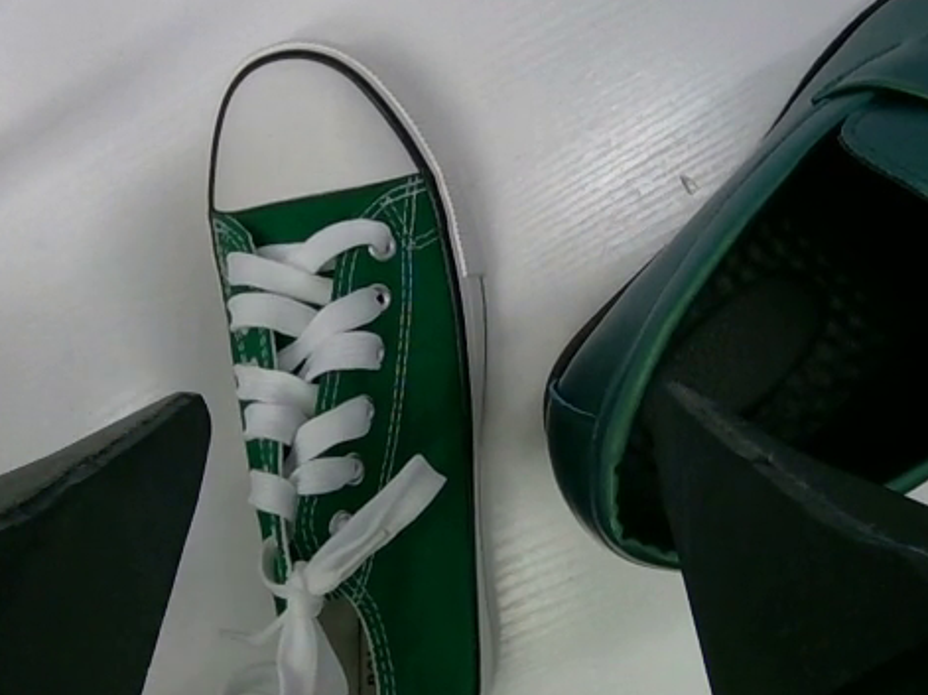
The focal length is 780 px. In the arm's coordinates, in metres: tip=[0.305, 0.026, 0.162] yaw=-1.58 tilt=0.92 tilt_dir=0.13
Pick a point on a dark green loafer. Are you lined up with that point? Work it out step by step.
Dark green loafer: pixel (869, 296)
Going straight down, the gripper lands at: (510, 371)
Gap right in the image ≈ 0.113 m
Gap up in the image ≈ 0.024 m
Image right, in the arm's axes = (cos(yaw), sin(yaw)) = (cos(-1.58), sin(-1.58)) = (-0.009, -1.000)
Image up, in the arm's axes = (-sin(yaw), cos(yaw)) = (1.000, -0.009)
Move = gap right × image right + gap up × image up = 0.113 × (-0.009, -1.000) + 0.024 × (1.000, -0.009) = (0.023, -0.113) m
Goal = tip + move = (0.305, 0.026) + (0.023, -0.113) = (0.328, -0.087) m
Length of the move = √(0.023² + (-0.113)²) = 0.115 m
Lined up (within 0.02 m)? 0.115 ≥ 0.02, so no
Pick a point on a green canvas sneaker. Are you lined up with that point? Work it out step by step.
Green canvas sneaker: pixel (347, 262)
Going straight down, the gripper lands at: (510, 371)
Gap right in the image ≈ -0.044 m
Gap up in the image ≈ 0.037 m
Image right, in the arm's axes = (cos(yaw), sin(yaw)) = (cos(-1.58), sin(-1.58)) = (-0.009, -1.000)
Image up, in the arm's axes = (-sin(yaw), cos(yaw)) = (1.000, -0.009)
Move = gap right × image right + gap up × image up = -0.044 × (-0.009, -1.000) + 0.037 × (1.000, -0.009) = (0.037, 0.044) m
Goal = tip + move = (0.305, 0.026) + (0.037, 0.044) = (0.342, 0.070) m
Length of the move = √(0.037² + 0.044²) = 0.057 m
Lined up (within 0.02 m)? 0.057 ≥ 0.02, so no
